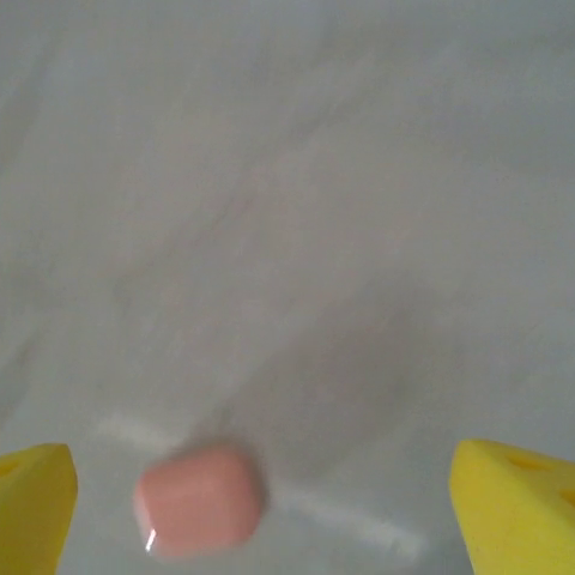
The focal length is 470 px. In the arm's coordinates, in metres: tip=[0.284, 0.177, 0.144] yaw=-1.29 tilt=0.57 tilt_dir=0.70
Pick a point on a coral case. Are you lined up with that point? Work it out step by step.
Coral case: at (199, 500)
Going straight down, the gripper lands at: (332, 379)
Gap right in the image ≈ -0.065 m
Gap up in the image ≈ -0.059 m
Image right, in the arm's axes = (cos(yaw), sin(yaw)) = (cos(-1.29), sin(-1.29)) = (0.277, -0.961)
Image up, in the arm's axes = (-sin(yaw), cos(yaw)) = (0.961, 0.277)
Move = gap right × image right + gap up × image up = -0.065 × (0.277, -0.961) + (-0.059) × (0.961, 0.277) = (-0.075, 0.046) m
New position = tip + move = (0.284, 0.177) + (-0.075, 0.046) = (0.209, 0.223) m
Distance to move = √((-0.075)² + 0.046²) = 0.088 m
Lined up (within 0.02 m)? 0.088 ≥ 0.02, so no
